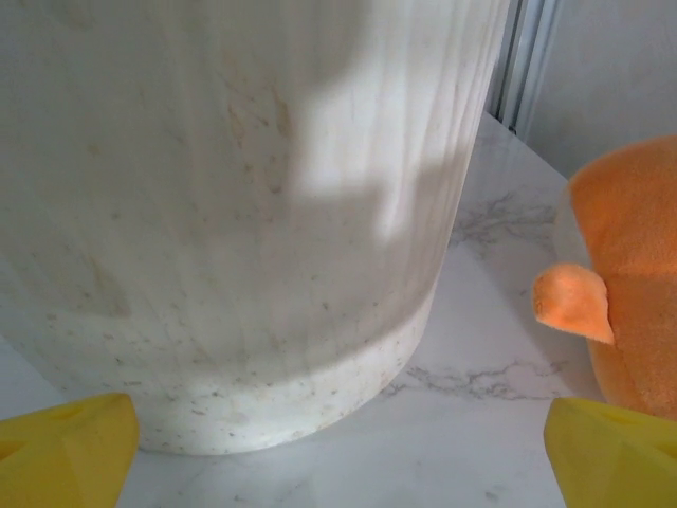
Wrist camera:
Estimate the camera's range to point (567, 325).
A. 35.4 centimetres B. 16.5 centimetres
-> B.
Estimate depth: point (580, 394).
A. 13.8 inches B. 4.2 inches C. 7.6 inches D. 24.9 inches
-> C.
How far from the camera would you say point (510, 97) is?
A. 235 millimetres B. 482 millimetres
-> B.
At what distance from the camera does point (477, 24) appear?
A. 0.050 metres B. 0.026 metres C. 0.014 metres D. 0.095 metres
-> D.
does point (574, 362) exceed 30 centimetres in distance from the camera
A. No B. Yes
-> A.
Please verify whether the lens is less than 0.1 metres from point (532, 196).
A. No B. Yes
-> A.
